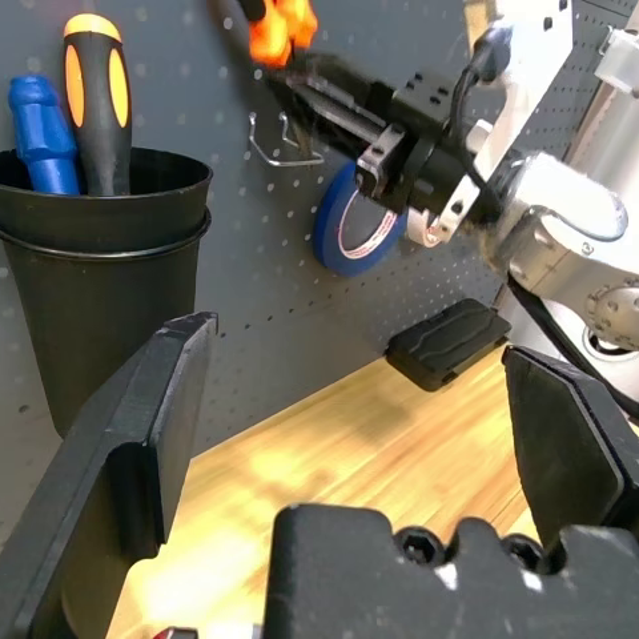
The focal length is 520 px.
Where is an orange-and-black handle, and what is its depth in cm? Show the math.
Pixel: (96, 69)
Edge pixels: (69, 107), (129, 101)
Span in the image = sqrt((129 - 69)^2 + (107 - 101)^2) = 60 px
Actual span: about 2.4 cm
Depth = focal length * actual span / span in the image = 520 * 2.4 / 60 = 20.8 cm
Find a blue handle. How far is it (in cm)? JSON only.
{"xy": [45, 140], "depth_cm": 20.7}
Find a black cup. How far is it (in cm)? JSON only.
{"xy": [104, 266], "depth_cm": 19.9}
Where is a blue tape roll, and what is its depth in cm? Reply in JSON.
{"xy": [350, 262], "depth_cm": 45.2}
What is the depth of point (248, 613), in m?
0.382
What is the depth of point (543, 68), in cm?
22.5
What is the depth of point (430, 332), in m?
0.659
